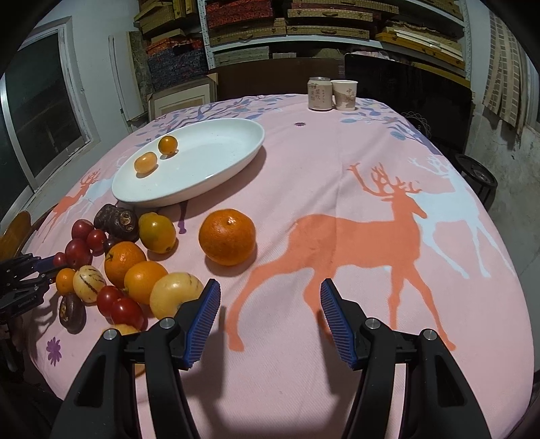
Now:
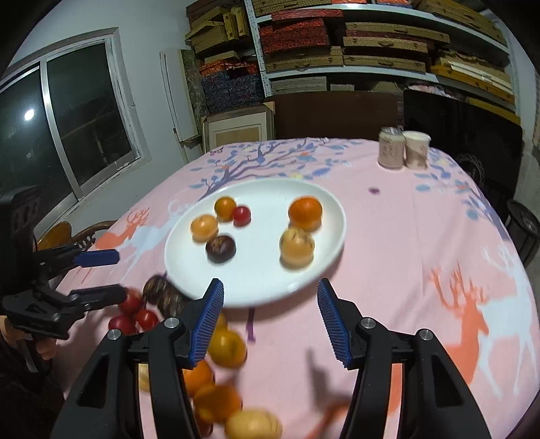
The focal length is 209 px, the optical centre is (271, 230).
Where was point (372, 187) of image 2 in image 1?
[298, 122]
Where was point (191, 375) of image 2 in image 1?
[125, 255]
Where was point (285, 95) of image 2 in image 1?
[228, 66]
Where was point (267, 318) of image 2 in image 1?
[198, 214]
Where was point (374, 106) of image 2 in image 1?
[315, 70]
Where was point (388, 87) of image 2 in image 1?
[331, 53]
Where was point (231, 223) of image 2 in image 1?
[170, 158]
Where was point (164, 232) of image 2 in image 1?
[113, 179]
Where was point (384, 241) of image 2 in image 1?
[304, 151]
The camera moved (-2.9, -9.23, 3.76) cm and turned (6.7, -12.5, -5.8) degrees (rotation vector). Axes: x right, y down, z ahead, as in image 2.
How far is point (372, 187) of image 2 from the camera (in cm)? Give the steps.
Match in image 1: (298, 122)
Lens distortion: too large to triangulate
Estimated depth ≈ 37.2 cm
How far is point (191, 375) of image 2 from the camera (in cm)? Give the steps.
Match in image 1: (125, 255)
Lens distortion: too large to triangulate
Estimated depth ≈ 13.4 cm
